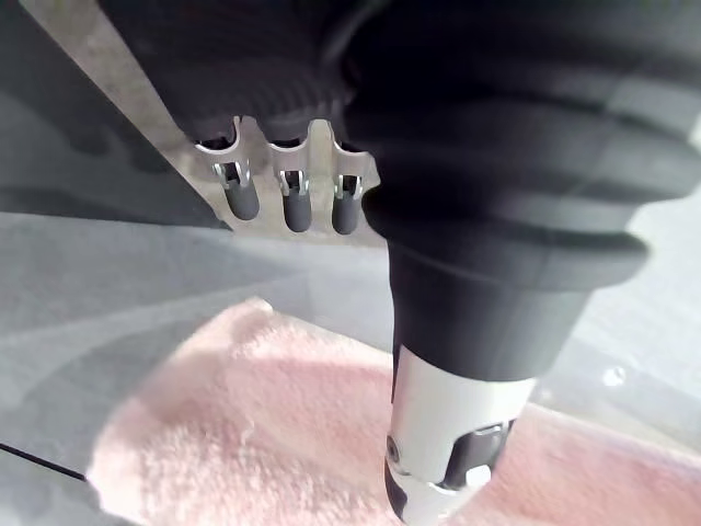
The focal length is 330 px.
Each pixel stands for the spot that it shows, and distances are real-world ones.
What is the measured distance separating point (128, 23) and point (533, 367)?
0.099m

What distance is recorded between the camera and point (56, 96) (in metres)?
0.170

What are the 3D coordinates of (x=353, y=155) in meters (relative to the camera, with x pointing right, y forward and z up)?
(-0.002, 0.141, 0.050)

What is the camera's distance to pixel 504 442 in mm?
75

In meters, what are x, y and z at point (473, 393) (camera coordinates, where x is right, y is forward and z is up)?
(0.021, 0.062, -0.023)

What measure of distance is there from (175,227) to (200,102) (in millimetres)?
246

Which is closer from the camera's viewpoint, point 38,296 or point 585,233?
point 585,233

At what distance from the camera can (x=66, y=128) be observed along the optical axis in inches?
7.70

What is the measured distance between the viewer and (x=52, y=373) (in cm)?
27.3

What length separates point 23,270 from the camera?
31.5 cm

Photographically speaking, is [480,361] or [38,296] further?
[38,296]

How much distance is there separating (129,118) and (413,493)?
8.50 inches

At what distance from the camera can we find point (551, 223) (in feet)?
0.156

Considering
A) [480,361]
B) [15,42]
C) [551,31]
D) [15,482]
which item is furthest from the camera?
[15,482]

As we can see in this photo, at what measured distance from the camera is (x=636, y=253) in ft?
0.176

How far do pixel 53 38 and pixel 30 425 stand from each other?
0.934ft

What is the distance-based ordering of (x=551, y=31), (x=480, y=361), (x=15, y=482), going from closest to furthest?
(x=551, y=31) → (x=480, y=361) → (x=15, y=482)

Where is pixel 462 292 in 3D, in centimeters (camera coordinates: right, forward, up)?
(1.7, 5.5, -0.3)

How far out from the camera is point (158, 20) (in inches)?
2.40

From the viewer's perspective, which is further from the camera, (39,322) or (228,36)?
(39,322)

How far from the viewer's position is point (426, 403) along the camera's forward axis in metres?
0.069

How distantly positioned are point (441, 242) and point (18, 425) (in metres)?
0.377

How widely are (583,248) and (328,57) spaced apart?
0.175 ft
